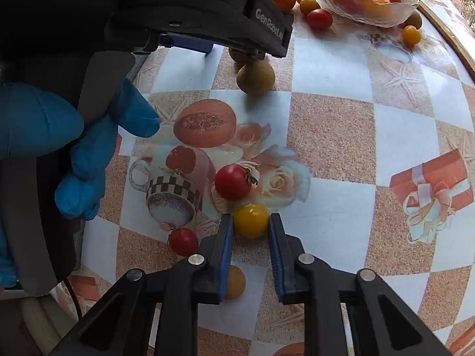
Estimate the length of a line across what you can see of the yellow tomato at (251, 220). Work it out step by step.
Real size ≈ 2.1 cm
Edges: (251, 203), (251, 239)
Size in the image = 239 - 203 = 36 px
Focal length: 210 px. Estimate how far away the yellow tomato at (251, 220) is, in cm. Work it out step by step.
Distance from the camera = focal length * real size / size in the image = 210 * 2.1 / 36 = 12.2 cm
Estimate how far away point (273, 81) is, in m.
0.136
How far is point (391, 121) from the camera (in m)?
0.127
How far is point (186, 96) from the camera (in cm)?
16.4
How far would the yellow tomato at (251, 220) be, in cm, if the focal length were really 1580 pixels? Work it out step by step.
Distance from the camera = focal length * real size / size in the image = 1580 * 2.1 / 36 = 92.2 cm
